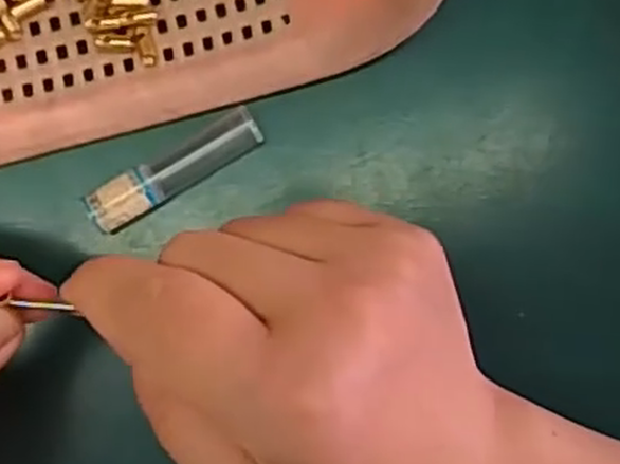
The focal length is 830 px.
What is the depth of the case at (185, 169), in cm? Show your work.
Edges: (91, 218), (256, 121)
Real span ≈ 5.7 cm
Span in the image = √((256 - 91)² + (218 - 121)²) = 191 px
Distance from the camera = focal length · real span / span in the image = 830 · 5.7 / 191 = 24.8 cm
